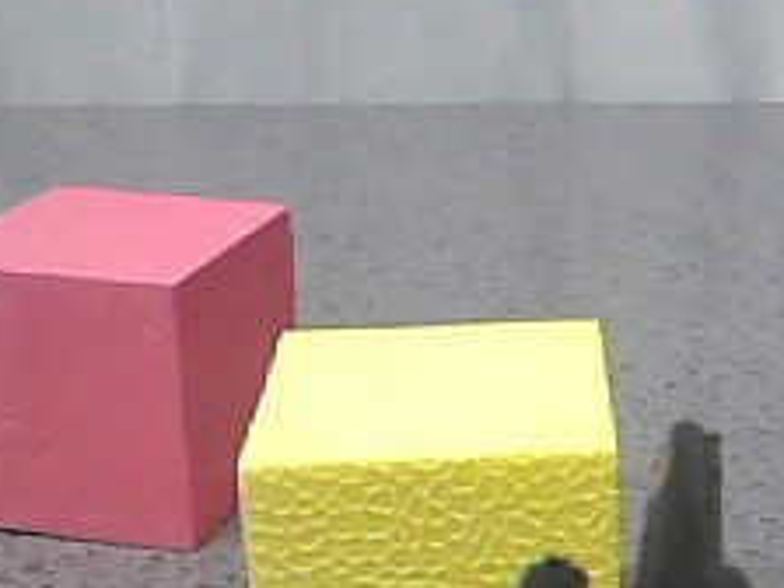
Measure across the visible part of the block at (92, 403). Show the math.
Actual size ≈ 7.9 cm
Opposite edges: (80, 536), (112, 191)
Size in the image = √((112 - 80)² + (536 - 191)²) = 346 px
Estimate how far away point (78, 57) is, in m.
0.773
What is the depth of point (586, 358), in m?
0.309
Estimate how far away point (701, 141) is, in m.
0.713
